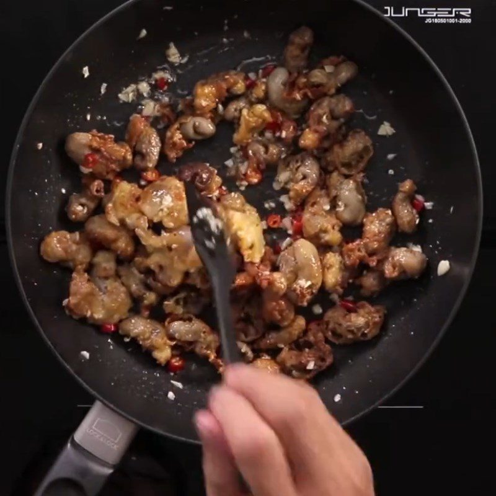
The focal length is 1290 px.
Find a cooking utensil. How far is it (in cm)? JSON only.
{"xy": [214, 269], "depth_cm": 72.9}
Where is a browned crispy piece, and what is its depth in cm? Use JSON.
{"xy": [97, 299], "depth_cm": 77.8}
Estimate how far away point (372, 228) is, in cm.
78.1
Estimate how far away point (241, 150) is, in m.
0.80
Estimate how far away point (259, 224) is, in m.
0.78
